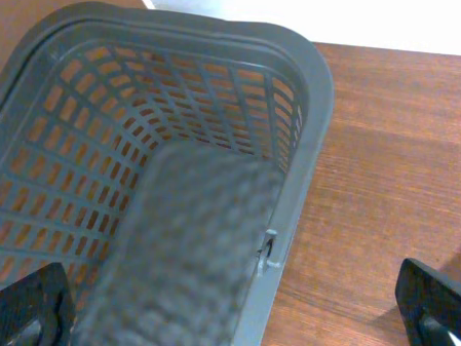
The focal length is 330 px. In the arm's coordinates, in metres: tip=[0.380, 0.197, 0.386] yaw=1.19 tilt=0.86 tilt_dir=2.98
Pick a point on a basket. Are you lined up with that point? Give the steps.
Basket: pixel (155, 109)
Going straight down, the gripper lands at: (276, 286)
Error right in the picture ≈ -0.177 m
Error up in the picture ≈ 0.232 m
Picture right, in the arm's axes = (cos(yaw), sin(yaw)) = (cos(1.19), sin(1.19)) = (0.372, 0.928)
Picture up, in the arm's axes = (-sin(yaw), cos(yaw)) = (-0.928, 0.372)
Move = error right × picture right + error up × picture up = -0.177 × (0.372, 0.928) + 0.232 × (-0.928, 0.372) = (-0.281, -0.078) m
Goal = tip + move = (0.380, 0.197) + (-0.281, -0.078) = (0.099, 0.119) m
Distance to move = √((-0.281)² + (-0.078)²) = 0.292 m
Lined up (within 0.02 m)? 0.292 ≥ 0.02, so no
